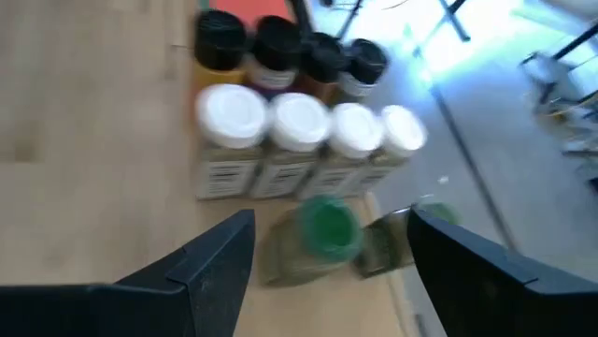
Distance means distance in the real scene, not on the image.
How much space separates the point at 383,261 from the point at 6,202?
0.321 meters

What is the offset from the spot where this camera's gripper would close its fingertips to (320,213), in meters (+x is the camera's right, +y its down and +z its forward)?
(-0.001, 0.009, 0.083)

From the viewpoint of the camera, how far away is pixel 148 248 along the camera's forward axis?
0.279 meters

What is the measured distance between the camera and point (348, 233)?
0.626ft

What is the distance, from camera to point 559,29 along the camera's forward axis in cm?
344.1

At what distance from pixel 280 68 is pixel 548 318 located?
0.238m

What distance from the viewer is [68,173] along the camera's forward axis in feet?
0.932

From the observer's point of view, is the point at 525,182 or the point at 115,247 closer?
the point at 115,247

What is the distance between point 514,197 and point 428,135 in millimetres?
646

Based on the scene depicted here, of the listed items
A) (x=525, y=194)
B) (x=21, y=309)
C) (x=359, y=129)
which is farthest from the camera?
(x=525, y=194)

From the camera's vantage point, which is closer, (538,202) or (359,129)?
(359,129)

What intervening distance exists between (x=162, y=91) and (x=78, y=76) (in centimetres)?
8.6

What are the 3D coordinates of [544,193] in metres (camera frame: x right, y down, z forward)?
(1.547, 0.150, 1.944)

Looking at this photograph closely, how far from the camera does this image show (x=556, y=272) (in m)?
0.062

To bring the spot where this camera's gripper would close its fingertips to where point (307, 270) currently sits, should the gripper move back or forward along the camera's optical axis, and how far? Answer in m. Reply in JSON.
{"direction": "forward", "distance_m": 0.093}

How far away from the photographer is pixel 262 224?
0.927ft

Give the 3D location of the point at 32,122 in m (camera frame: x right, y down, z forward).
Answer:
(-0.266, -0.047, 0.294)

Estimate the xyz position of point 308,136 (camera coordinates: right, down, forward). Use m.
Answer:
(0.003, -0.024, 0.212)

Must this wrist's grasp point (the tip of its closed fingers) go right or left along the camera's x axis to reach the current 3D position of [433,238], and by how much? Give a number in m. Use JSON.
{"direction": "right", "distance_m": 0.027}

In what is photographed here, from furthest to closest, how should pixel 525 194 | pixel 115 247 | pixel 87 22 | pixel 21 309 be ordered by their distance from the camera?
1. pixel 525 194
2. pixel 87 22
3. pixel 115 247
4. pixel 21 309

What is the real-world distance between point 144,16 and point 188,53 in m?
0.082

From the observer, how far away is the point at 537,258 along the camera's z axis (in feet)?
5.354

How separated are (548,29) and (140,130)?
451.0 cm

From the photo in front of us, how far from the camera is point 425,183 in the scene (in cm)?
159.2

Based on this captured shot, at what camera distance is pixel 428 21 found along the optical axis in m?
2.519

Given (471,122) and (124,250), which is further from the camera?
(471,122)

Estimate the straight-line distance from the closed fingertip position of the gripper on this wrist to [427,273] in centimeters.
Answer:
3.4
